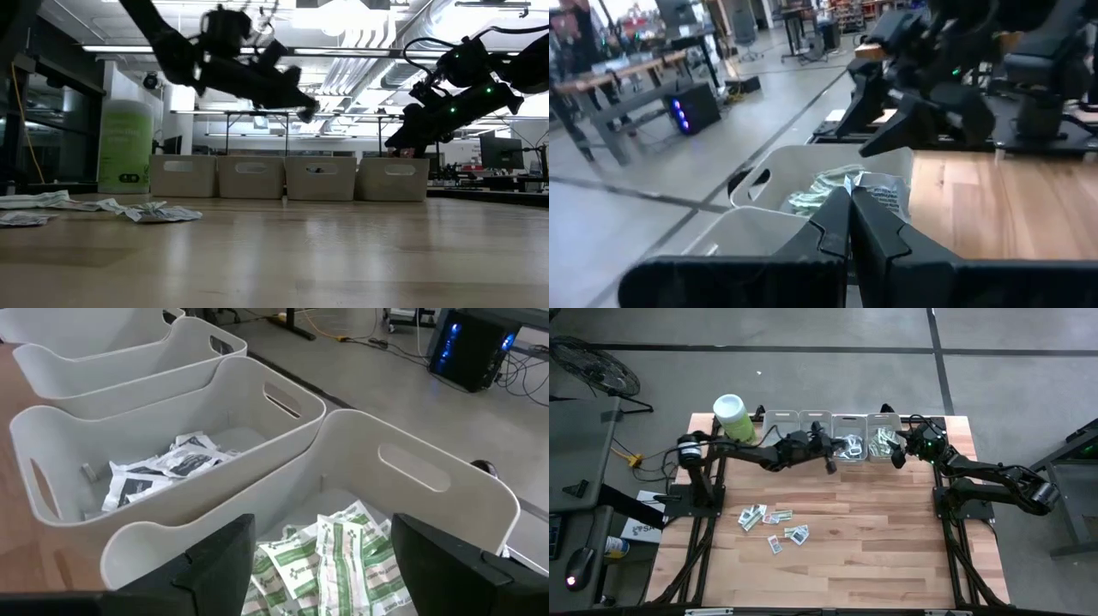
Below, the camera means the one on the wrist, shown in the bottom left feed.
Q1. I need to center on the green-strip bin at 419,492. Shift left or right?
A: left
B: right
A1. B

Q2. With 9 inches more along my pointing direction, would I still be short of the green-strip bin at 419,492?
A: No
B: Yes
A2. A

